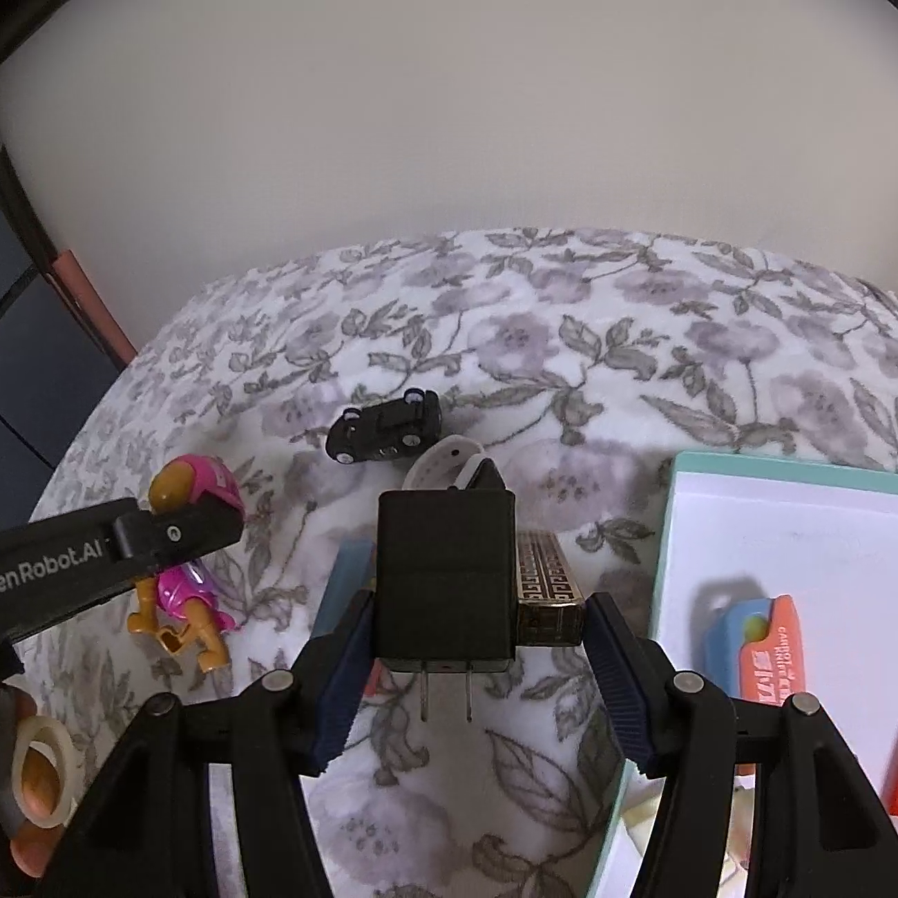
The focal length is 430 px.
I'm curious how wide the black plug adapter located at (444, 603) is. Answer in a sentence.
The black plug adapter located at (444, 603) measures 37 mm across.
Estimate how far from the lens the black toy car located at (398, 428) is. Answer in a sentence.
The camera sees the black toy car located at (398, 428) at a depth of 228 mm.
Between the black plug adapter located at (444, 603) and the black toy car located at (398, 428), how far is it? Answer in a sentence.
The actual distance between the black toy car located at (398, 428) and the black plug adapter located at (444, 603) is close to 139 mm.
